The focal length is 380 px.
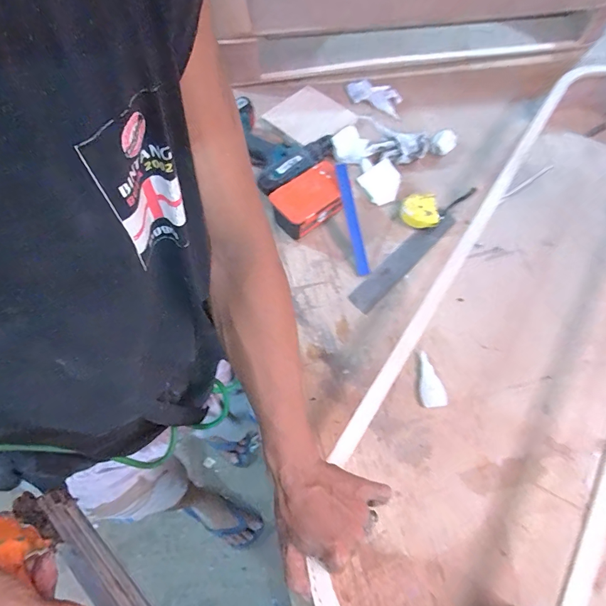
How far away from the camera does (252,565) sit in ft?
3.645

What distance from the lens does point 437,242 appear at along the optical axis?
72.0cm

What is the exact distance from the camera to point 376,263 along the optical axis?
69.4 centimetres

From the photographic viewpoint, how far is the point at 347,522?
0.386 meters

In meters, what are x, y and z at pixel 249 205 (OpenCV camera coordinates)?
(-0.046, -0.084, 0.329)

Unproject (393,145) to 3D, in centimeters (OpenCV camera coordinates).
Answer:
(18.6, -32.4, 78.3)

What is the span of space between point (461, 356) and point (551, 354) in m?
0.147

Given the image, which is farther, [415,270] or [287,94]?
[287,94]

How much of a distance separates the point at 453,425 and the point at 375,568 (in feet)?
0.729

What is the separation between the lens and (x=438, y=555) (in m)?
0.496

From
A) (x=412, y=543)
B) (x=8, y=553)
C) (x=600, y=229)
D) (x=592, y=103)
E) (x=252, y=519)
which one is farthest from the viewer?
(x=252, y=519)

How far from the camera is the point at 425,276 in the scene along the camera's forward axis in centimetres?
68.0

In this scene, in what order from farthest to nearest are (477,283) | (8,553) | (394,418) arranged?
(477,283)
(394,418)
(8,553)

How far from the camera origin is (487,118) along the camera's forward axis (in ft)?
2.903

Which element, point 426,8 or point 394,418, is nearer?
point 394,418

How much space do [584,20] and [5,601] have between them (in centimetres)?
148.1

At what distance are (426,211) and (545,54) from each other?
0.603 meters

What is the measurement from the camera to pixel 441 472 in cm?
54.1

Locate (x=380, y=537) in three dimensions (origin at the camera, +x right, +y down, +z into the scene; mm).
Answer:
(102, 311, 505)

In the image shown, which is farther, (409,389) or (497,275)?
(497,275)

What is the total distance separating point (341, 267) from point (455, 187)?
0.289m

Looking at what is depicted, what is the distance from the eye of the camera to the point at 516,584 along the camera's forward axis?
0.485m

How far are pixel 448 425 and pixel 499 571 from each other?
0.184 meters
